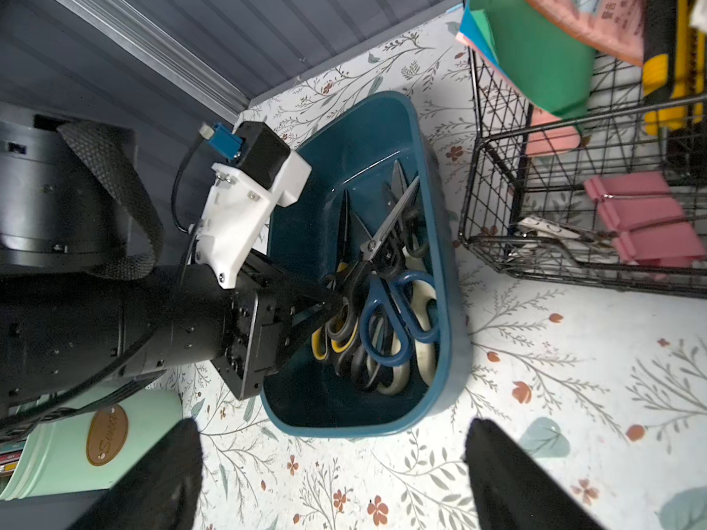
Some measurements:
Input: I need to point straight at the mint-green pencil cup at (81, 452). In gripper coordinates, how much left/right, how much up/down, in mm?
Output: Left: 271mm, then down: 255mm.
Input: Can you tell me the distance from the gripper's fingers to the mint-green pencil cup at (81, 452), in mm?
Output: Around 406mm.
